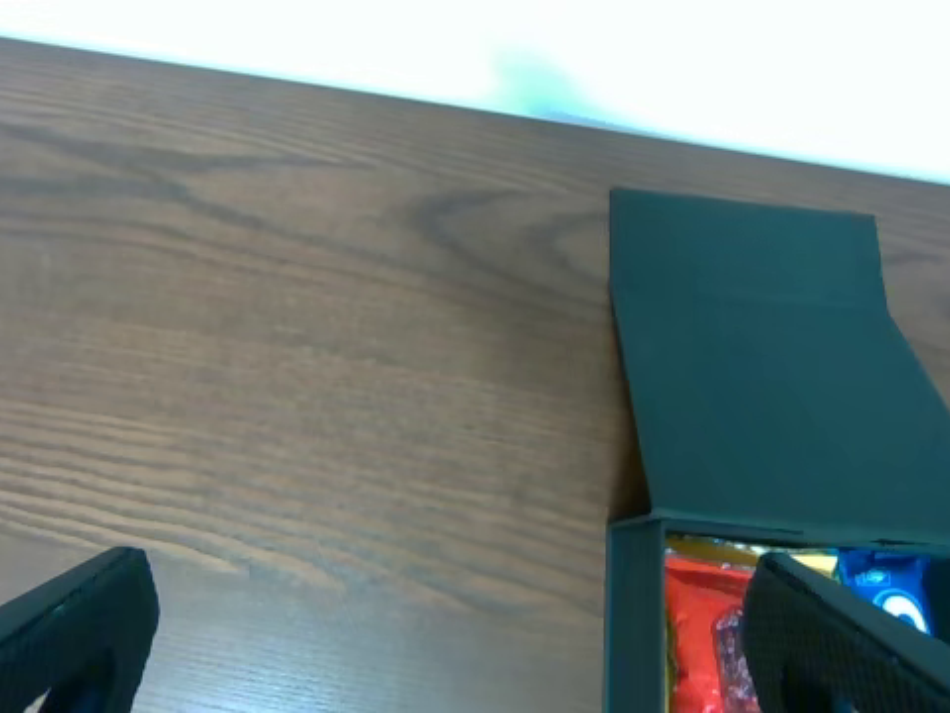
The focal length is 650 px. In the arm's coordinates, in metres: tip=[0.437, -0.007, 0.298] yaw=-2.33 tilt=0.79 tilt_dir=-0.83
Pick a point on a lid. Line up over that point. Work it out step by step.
Lid: pixel (802, 442)
Spot straight below the gripper: (407, 580)
Gap right in the picture ≈ 0.222 m
Gap up in the picture ≈ 0.076 m
Picture right, in the arm's axes = (cos(yaw), sin(yaw)) = (cos(-2.33), sin(-2.33)) = (-0.688, -0.725)
Picture up, in the arm's axes = (-sin(yaw), cos(yaw)) = (0.725, -0.688)
Move = gap right × picture right + gap up × picture up = 0.222 × (-0.688, -0.725) + 0.076 × (0.725, -0.688) = (-0.098, -0.213) m
Goal = tip + move = (0.437, -0.007) + (-0.098, -0.213) = (0.339, -0.220) m
Length of the move = √((-0.098)² + (-0.213)²) = 0.234 m
Lined up already (within 0.02 m)? 0.234 ≥ 0.02, so no
